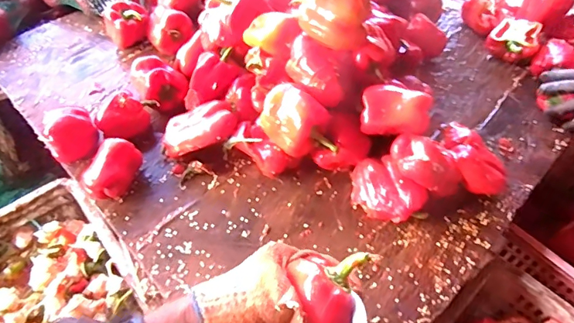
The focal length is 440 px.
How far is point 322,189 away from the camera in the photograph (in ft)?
2.390

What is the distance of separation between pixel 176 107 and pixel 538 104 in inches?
27.72

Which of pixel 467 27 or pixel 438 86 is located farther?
pixel 467 27

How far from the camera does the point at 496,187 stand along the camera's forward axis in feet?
2.293

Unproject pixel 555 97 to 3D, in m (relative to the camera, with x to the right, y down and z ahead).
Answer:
(0.512, -0.122, 0.820)

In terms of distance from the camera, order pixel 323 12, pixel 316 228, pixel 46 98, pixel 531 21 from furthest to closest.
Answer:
pixel 531 21 → pixel 46 98 → pixel 316 228 → pixel 323 12

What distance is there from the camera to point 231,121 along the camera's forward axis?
697mm

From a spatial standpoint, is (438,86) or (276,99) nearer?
(276,99)

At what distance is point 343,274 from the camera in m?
0.374

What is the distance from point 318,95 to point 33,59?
636 mm

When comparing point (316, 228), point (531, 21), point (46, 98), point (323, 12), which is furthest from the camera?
point (531, 21)

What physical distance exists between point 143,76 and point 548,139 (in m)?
0.759

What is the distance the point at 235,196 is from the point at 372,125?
24.6 cm

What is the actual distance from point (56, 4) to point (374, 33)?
75.5 centimetres

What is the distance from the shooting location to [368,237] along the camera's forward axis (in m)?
0.682

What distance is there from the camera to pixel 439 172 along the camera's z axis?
643mm

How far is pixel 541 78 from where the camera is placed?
85.4 centimetres

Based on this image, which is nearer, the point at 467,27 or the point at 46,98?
the point at 46,98

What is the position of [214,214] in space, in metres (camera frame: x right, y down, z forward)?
(-0.113, 0.080, 0.696)

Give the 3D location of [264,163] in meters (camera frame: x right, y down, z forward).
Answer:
(-0.034, 0.001, 0.677)

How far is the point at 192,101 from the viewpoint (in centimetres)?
74.9

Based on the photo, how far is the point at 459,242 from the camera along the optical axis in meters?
0.684

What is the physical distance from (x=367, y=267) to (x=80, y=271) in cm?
48.8
